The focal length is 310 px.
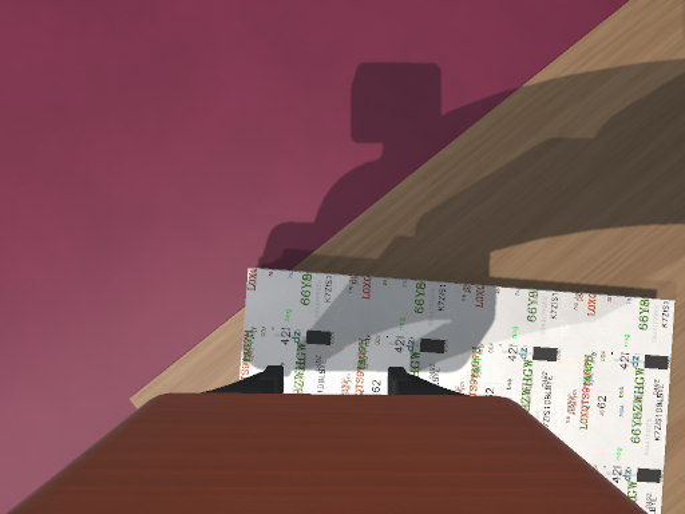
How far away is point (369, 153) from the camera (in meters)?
0.176

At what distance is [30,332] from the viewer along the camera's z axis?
0.566 feet

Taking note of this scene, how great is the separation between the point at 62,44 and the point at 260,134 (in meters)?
0.122

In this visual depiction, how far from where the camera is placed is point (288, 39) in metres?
0.176

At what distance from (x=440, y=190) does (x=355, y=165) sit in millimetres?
50

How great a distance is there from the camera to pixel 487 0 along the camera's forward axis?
0.178 metres

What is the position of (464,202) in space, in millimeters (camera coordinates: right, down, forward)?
(69, -30, 174)

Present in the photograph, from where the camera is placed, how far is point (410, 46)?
6.97 inches

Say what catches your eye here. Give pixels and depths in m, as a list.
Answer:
- book (482, 348): 0.161 m

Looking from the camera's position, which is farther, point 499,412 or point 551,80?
point 551,80

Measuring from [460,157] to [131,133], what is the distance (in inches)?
7.30

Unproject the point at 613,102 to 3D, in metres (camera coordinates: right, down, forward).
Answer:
(0.154, -0.088, 0.176)

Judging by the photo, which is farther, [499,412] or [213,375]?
[213,375]

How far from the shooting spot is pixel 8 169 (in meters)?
0.173

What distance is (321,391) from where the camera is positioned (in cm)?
15.9

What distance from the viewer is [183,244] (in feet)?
0.571

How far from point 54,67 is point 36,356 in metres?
0.162
